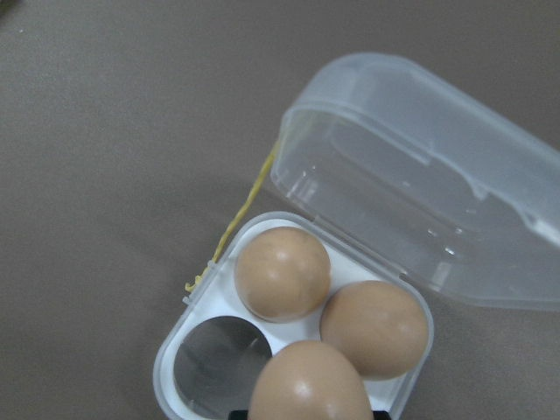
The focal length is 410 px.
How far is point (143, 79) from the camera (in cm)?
23.9
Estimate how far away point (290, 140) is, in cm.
16.2
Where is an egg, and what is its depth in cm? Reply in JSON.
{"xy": [374, 321], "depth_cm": 16.1}
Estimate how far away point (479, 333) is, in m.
0.22
